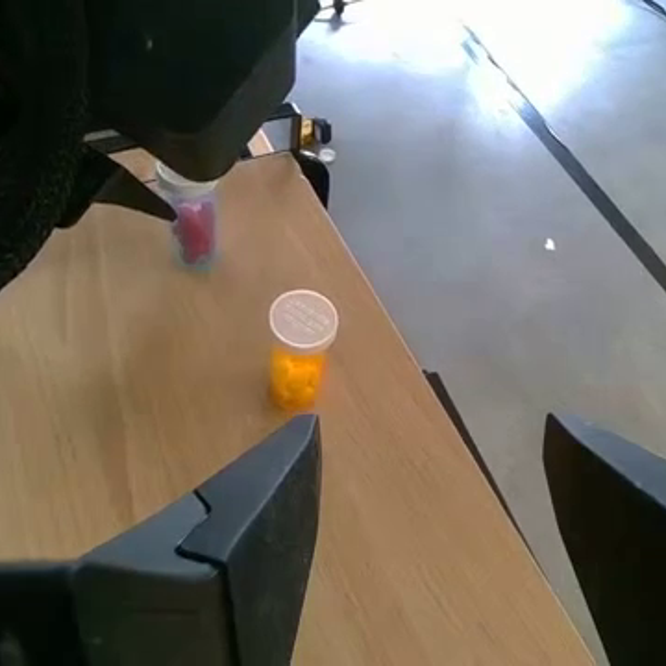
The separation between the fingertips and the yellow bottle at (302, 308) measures 131 mm.
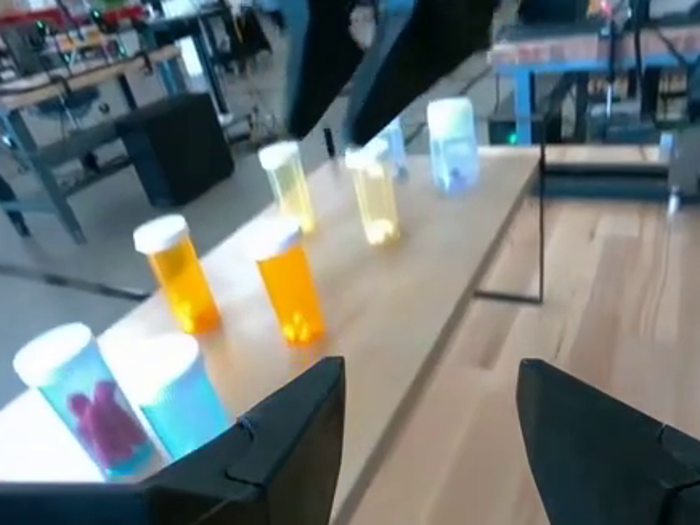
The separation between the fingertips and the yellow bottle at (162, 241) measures 207 mm.
